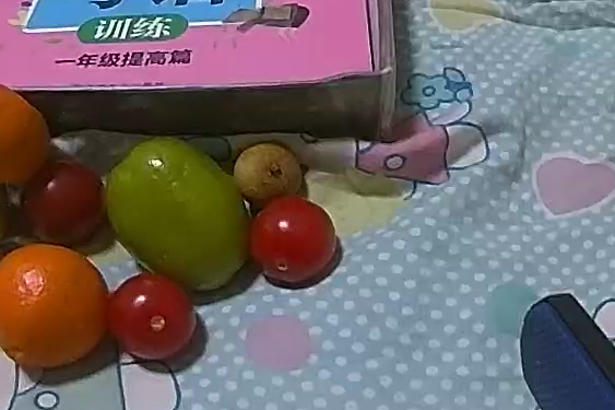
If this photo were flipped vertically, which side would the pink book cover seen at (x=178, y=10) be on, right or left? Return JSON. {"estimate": "left"}
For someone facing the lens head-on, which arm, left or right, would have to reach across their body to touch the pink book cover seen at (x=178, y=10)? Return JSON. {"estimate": "left"}
